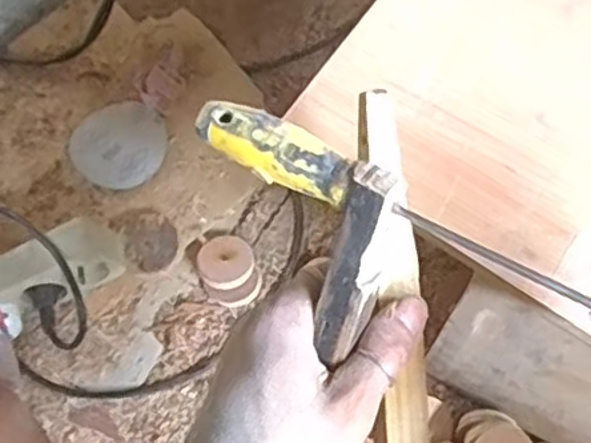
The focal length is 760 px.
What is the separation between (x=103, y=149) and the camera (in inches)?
31.90

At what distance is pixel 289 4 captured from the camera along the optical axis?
87.8cm

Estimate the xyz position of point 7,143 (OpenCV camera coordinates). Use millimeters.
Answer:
(-295, -80, 834)

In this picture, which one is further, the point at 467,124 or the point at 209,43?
the point at 209,43

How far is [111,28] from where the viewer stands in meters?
0.857

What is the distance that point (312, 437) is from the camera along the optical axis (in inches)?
11.14

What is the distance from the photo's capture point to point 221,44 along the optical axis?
843 mm

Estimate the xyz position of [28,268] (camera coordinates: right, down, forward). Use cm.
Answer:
(-23.6, 4.3, 71.3)

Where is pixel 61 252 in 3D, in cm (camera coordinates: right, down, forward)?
(-20.0, 2.8, 68.7)

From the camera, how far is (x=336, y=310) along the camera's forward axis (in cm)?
29.6

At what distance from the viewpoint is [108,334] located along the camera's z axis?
73.0 cm

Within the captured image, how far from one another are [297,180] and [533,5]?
9.13 inches

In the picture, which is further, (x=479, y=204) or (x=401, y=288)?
(x=479, y=204)

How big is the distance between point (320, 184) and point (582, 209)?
181mm

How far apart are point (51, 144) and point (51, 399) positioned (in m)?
0.267

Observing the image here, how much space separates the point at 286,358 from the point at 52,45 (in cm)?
69.8

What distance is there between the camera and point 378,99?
0.346 meters

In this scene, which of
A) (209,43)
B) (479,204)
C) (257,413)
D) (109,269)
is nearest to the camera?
(257,413)

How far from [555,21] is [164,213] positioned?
1.457ft

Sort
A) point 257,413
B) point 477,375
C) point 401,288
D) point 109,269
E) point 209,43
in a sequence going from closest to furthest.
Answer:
point 257,413
point 401,288
point 477,375
point 109,269
point 209,43

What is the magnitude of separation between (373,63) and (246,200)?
0.354m

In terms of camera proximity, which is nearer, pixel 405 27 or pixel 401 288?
pixel 401 288

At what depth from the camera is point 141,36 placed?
86.8 cm
